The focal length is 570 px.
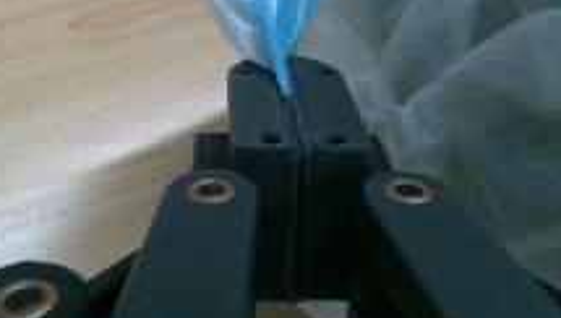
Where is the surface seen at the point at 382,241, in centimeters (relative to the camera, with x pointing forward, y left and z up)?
(7.3, -1.3, -1.0)

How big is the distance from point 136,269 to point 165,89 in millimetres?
207

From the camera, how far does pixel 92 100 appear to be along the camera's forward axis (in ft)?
0.794

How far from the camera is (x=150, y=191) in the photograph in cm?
23.7

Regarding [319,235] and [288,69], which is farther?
[288,69]

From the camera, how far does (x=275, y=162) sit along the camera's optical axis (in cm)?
8.7

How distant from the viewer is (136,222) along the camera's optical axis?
22.8 centimetres

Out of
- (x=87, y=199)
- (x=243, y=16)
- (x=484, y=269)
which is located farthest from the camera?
(x=87, y=199)

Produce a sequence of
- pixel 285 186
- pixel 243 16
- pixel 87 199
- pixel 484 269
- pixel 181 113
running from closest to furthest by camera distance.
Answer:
pixel 484 269 → pixel 285 186 → pixel 243 16 → pixel 87 199 → pixel 181 113

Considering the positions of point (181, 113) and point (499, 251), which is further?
point (181, 113)

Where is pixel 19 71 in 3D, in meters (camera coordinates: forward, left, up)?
(0.232, 0.111, 0.037)

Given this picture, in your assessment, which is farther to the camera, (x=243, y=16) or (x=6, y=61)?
(x=6, y=61)

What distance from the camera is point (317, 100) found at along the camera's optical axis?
101 millimetres

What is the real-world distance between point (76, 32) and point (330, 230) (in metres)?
0.203

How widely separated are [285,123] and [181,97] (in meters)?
0.178

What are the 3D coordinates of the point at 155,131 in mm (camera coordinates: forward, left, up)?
(249, 56, 12)

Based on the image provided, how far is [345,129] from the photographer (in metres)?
0.092

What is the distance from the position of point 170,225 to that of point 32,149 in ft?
0.567

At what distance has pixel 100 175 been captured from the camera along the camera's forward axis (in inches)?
9.03

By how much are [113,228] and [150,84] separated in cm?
7.2

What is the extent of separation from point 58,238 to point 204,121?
0.282 feet

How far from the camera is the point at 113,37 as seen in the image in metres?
0.260

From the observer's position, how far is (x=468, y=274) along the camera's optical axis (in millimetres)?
64
